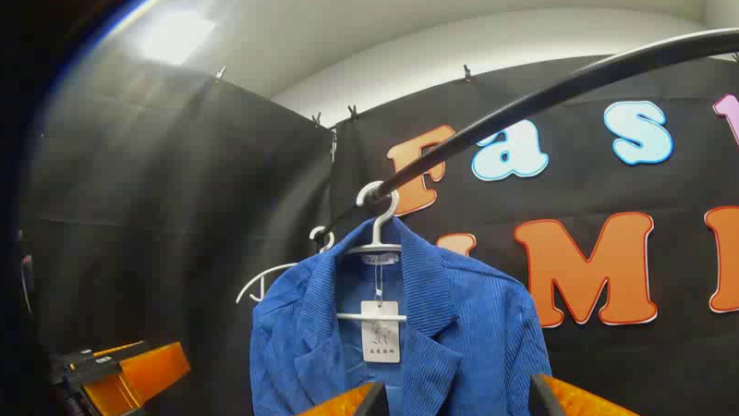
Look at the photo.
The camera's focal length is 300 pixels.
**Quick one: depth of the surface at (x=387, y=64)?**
177.8 centimeters.

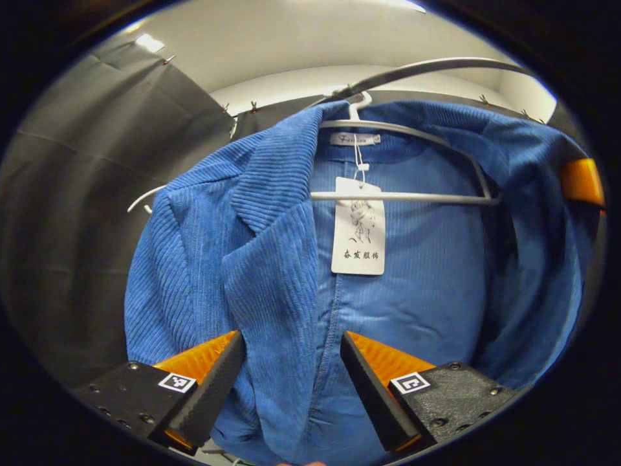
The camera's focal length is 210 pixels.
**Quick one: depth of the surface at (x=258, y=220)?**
13.5 centimeters.

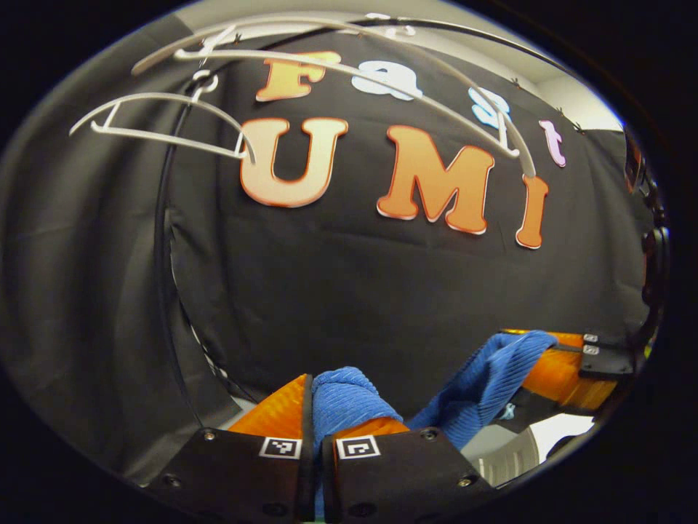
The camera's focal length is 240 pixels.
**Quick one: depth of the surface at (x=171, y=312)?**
57.1 centimeters.

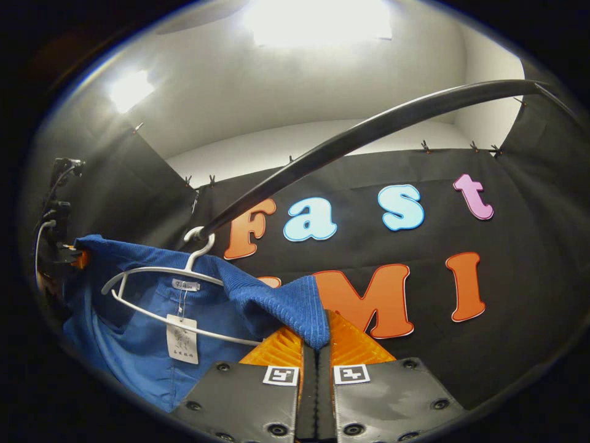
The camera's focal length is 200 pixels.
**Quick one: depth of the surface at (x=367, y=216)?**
79.4 centimeters.

